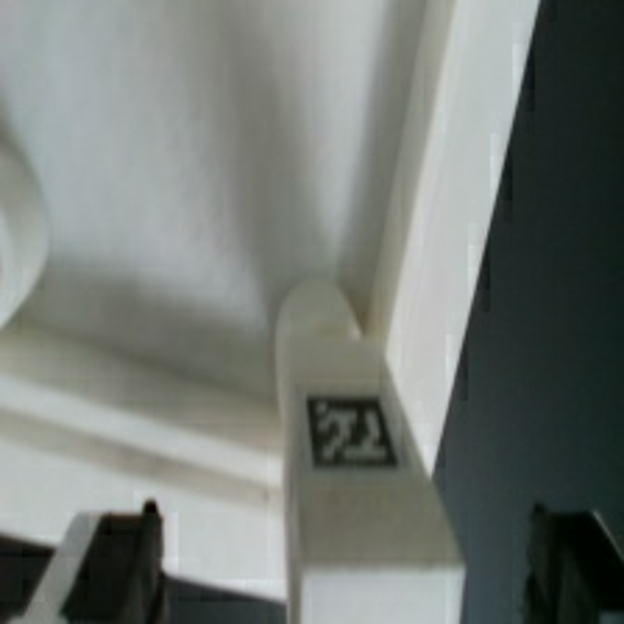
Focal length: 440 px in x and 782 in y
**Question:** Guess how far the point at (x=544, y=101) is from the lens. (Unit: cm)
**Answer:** 17.4 centimetres.

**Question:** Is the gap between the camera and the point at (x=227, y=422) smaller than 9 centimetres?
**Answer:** Nope.

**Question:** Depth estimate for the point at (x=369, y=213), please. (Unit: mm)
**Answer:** 169 millimetres.

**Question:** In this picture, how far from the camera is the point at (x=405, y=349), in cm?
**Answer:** 15.4 centimetres.

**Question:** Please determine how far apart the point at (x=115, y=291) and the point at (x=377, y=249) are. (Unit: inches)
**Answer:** 3.9 inches.

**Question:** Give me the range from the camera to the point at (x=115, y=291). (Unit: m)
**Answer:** 0.160 metres.

